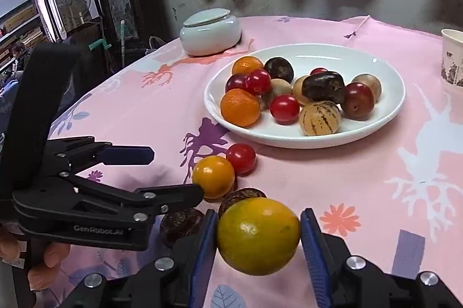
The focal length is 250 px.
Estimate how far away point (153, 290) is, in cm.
6.4
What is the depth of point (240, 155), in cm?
23.0
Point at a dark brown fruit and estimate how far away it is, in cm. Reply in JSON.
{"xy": [327, 85], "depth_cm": 23.1}
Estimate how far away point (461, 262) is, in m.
0.133
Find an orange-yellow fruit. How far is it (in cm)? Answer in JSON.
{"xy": [238, 106], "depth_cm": 26.3}
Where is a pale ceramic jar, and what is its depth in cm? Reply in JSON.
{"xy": [208, 32], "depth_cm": 47.1}
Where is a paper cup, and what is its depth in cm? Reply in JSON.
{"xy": [461, 48], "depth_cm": 24.5}
